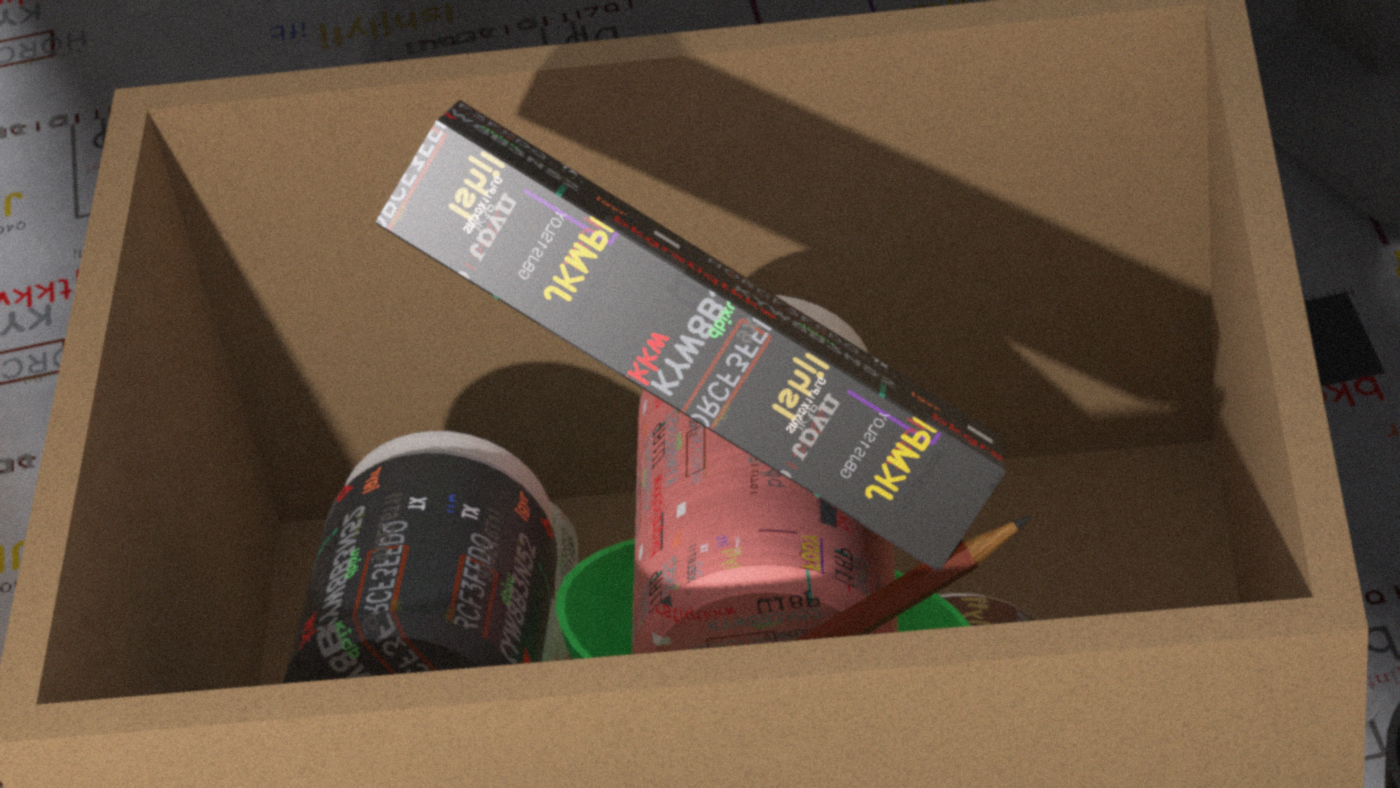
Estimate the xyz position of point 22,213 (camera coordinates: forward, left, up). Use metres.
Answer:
(1.460, 0.307, 0.082)

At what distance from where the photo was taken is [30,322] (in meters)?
1.41

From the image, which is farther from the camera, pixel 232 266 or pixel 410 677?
pixel 232 266

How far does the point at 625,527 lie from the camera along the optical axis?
1.27 metres

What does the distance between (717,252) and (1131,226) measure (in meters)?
0.15

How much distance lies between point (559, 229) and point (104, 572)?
18.9cm

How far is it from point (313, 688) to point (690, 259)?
0.598 feet

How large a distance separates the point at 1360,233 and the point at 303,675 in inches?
20.67

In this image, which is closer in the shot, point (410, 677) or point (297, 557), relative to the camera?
point (410, 677)

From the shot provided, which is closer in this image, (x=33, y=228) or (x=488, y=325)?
(x=488, y=325)

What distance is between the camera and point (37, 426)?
1.36m

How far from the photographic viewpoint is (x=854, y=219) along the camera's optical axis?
3.877ft

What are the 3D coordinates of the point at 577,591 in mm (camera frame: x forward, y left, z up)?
(1100, 42, -67)

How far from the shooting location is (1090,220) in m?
1.18

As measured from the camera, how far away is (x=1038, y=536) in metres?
1.24

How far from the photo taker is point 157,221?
3.755 ft

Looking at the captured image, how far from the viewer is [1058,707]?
93.1cm
